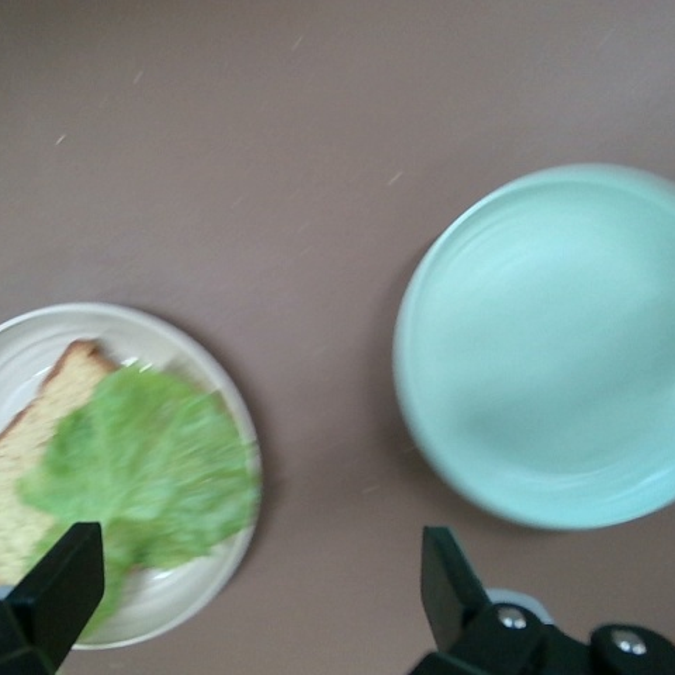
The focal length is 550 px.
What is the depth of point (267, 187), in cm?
32.8
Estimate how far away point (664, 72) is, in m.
0.32
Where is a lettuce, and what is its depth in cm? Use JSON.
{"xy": [149, 460], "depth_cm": 29.4}
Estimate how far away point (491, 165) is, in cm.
32.3
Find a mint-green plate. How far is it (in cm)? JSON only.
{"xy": [574, 331], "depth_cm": 31.8}
